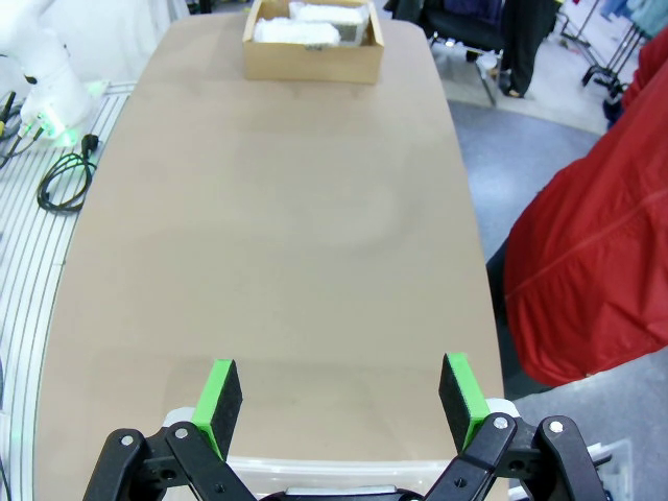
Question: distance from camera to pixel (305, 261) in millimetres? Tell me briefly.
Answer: Somewhere near 485 millimetres.

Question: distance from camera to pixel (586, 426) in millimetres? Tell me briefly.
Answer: Somewhere near 1297 millimetres.

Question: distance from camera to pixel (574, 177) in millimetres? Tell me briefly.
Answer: Somewhere near 489 millimetres.

